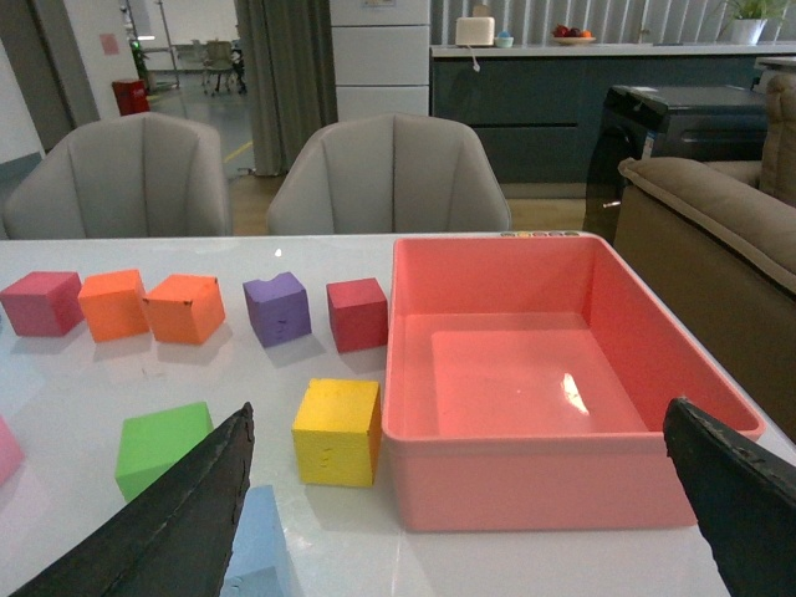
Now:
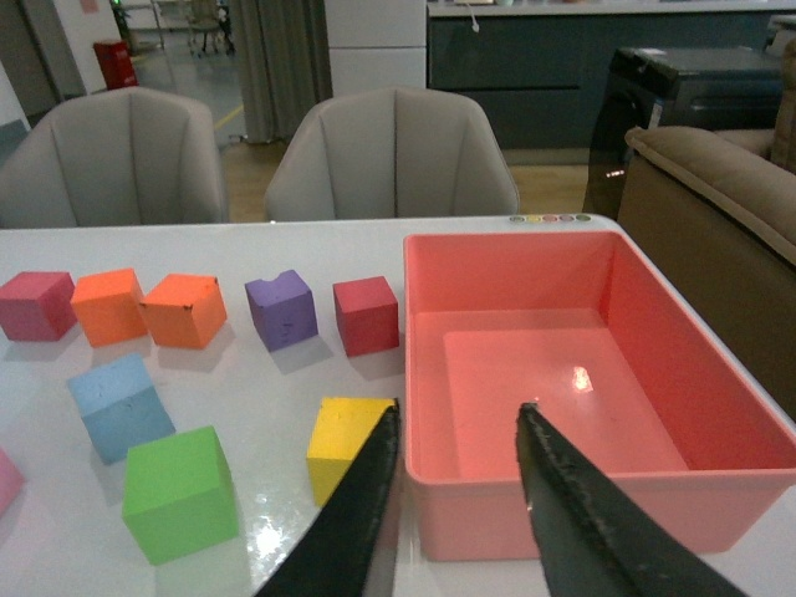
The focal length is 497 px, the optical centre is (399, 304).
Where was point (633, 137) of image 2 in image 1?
[626, 167]
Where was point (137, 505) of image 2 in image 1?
[129, 467]
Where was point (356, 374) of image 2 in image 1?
[345, 368]
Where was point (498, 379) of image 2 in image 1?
[482, 374]
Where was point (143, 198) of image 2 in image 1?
[151, 215]
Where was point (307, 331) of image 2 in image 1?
[301, 329]
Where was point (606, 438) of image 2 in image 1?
[584, 426]
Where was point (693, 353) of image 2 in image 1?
[664, 341]
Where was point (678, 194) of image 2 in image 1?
[670, 221]
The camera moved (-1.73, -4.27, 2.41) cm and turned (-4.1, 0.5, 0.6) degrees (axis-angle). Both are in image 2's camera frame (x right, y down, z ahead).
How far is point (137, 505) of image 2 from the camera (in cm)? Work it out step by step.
In image 1: (129, 467)
Lens distortion: small
Corrected for the turn = (129, 467) rotated by (4.1, -0.5, -0.6) degrees = (131, 432)
Disparity in y = 432 − 505 = -73 px
Pixels from centre = 432 − 304 = 128 px
Depth = (focal length × move down − pixels from centre × move ahead) ÷ disparity = (497 × (-4.27) − 128 × 2.41) ÷ (-73) = (-2122.19 − 308.48) ÷ (-73) = -2430.67 ÷ (-73) = 33.3 cm
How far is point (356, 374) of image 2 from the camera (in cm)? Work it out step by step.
In image 1: (345, 368)
Lens distortion: small
Corrected for the turn = (345, 368) rotated by (4.1, -0.5, -0.6) degrees = (341, 333)
Disparity in y = 333 − 374 = -41 px
Pixels from centre = 333 − 304 = 29 px
Depth = (focal length × move down − pixels from centre × move ahead) ÷ disparity = (497 × (-4.27) − 29 × 2.41) ÷ (-41) = (-2122.19 − 69.89) ÷ (-41) = -2192.08 ÷ (-41) = 53.5 cm
